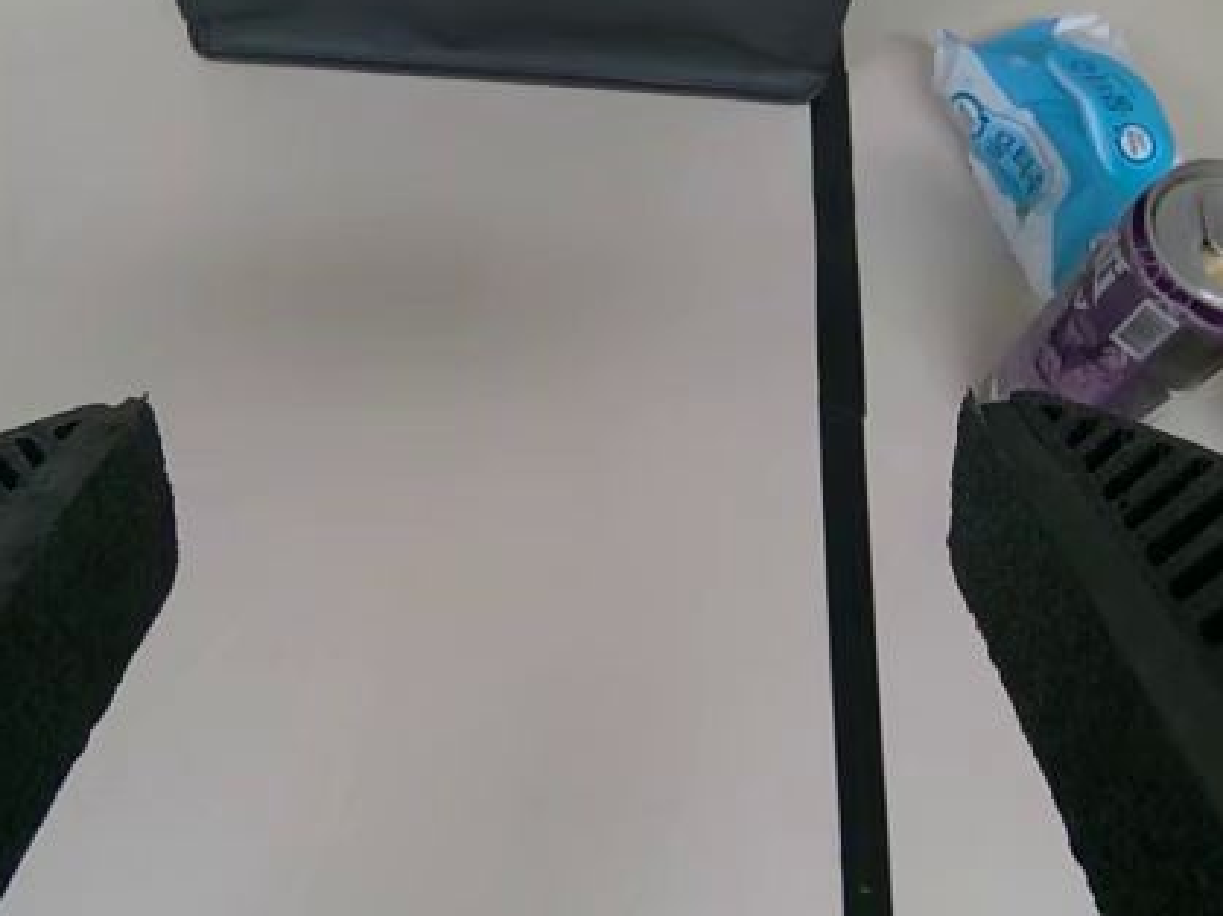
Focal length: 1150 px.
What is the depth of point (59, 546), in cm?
8.9
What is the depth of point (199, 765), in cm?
39.5
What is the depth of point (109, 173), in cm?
48.9
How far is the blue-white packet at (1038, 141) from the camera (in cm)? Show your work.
Real span ≈ 7.8 cm
Edge pixels: (976, 173), (1146, 88)
Span in the image = √((1146 - 976)² + (173 - 88)²) = 190 px
Depth = focal length · real span / span in the image = 1150 · 7.8 / 190 = 47.2 cm
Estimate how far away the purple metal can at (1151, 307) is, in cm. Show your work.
Real span ≈ 5.3 cm
Edge pixels: (1092, 251), (1216, 370)
Span in the image = √((1216 - 1092)² + (370 - 251)²) = 172 px
Depth = focal length · real span / span in the image = 1150 · 5.3 / 172 = 35.4 cm
